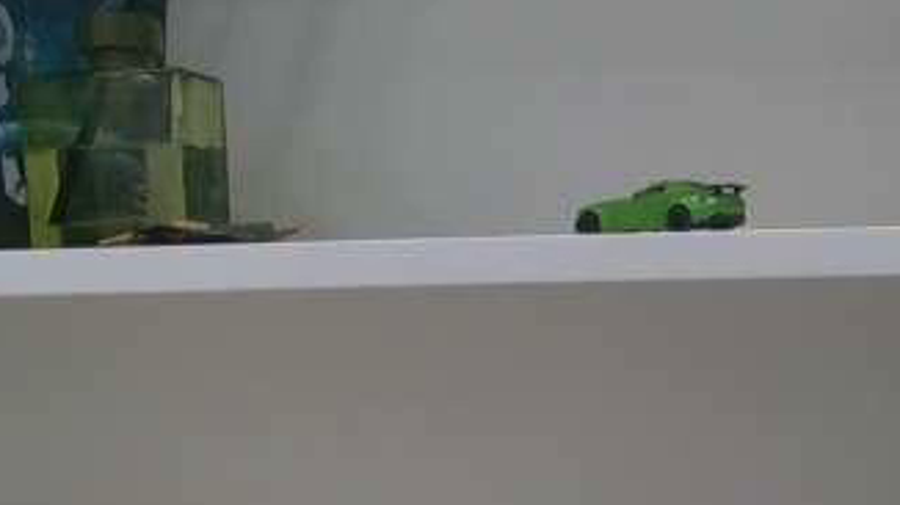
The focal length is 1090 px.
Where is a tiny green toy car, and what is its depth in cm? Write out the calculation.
Location: (677, 205)
Endpoints: (583, 210), (746, 205)
Span in the image = √((746 − 583)² + (210 − 205)²) = 163 px
Actual span ≈ 7.5 cm
Distance = focal length × actual span ÷ span in the image = 1090 × 7.5 ÷ 163 = 50.2 cm
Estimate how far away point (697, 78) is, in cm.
63.0
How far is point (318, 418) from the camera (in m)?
0.673
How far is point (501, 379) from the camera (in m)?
0.661
